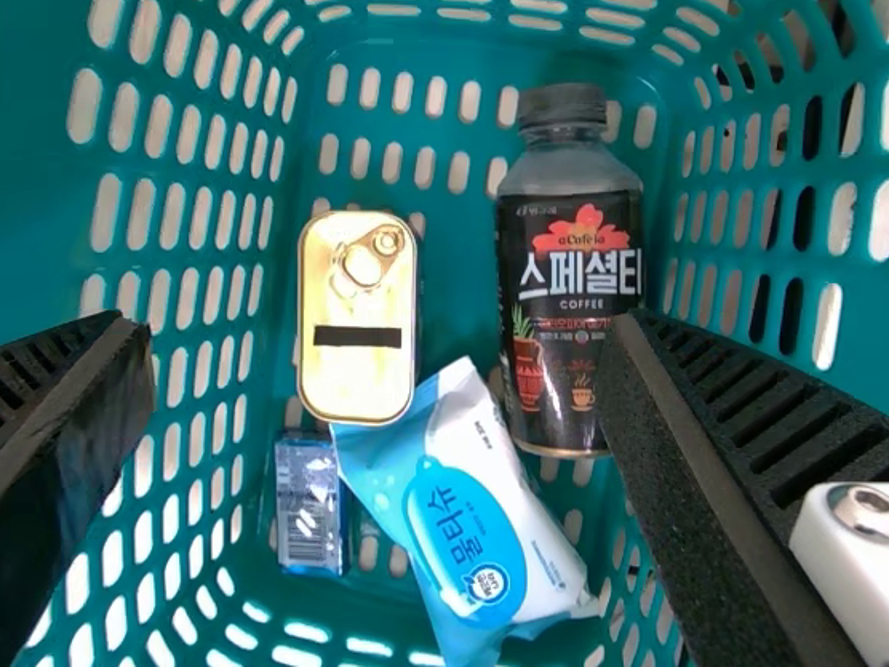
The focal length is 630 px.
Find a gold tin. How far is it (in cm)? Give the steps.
Location: (358, 319)
Endpoints: (356, 210), (356, 423)
Apparent span = 423 - 210 = 213 px
True span ~ 10.0 cm
Distance from the camera = focal length * true span / apparent span = 630 * 10.0 / 213 = 29.6 cm
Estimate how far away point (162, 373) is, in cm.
25.3
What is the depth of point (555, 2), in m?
0.27
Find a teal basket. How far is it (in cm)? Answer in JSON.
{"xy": [3, 109], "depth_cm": 16.1}
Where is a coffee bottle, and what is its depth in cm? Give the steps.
Location: (571, 301)
Endpoints: (570, 83), (570, 456)
Apparent span = 456 - 83 = 373 px
True span ~ 16.3 cm
Distance from the camera = focal length * true span / apparent span = 630 * 16.3 / 373 = 27.5 cm
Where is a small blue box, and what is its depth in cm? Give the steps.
Location: (309, 504)
Endpoints: (309, 430), (313, 574)
Apparent span = sqrt((313 - 309)**2 + (574 - 430)**2) = 144 px
True span ~ 7.8 cm
Distance from the camera = focal length * true span / apparent span = 630 * 7.8 / 144 = 34.1 cm
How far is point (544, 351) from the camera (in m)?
0.27
